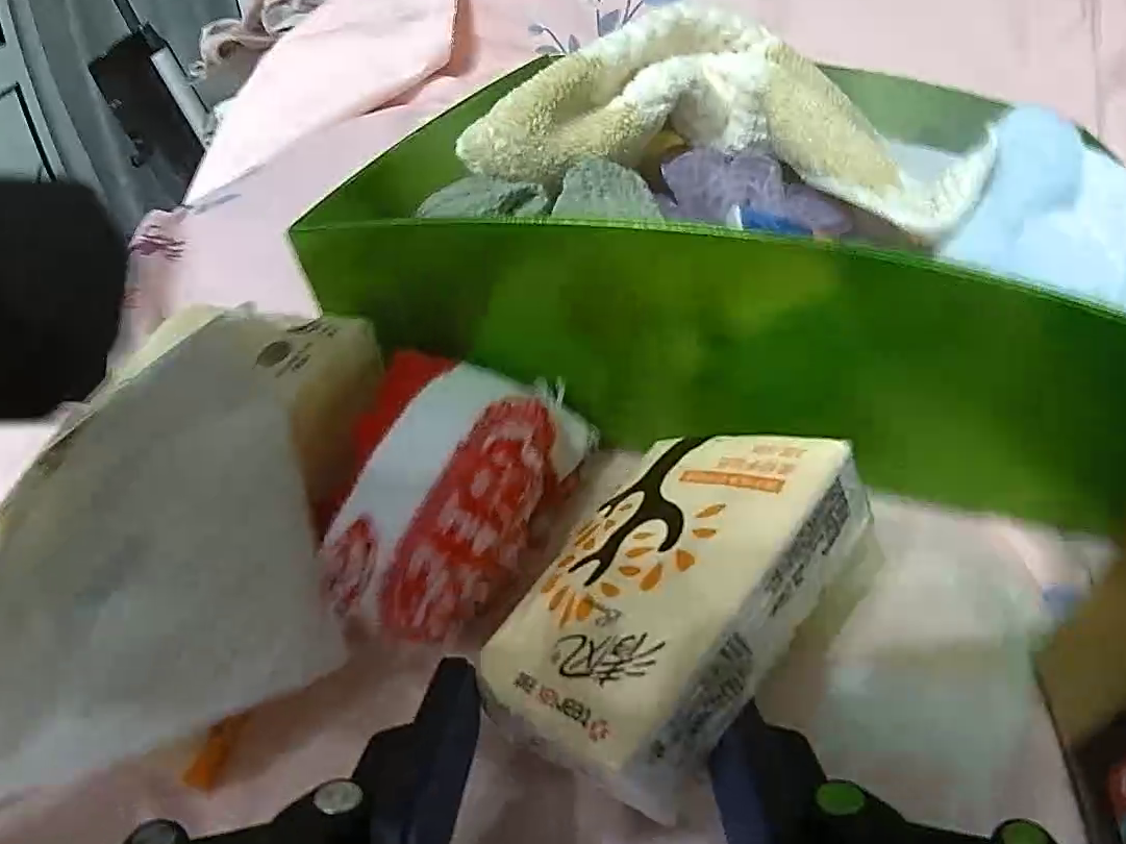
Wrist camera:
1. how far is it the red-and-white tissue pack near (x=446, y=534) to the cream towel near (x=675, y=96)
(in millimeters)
It's about 155 mm.
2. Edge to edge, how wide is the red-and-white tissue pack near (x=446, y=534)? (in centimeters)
Just about 4.1 cm.
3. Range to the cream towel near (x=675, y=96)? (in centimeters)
Somewhere near 17.1 cm.
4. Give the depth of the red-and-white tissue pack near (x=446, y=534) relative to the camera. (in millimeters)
127 mm from the camera.
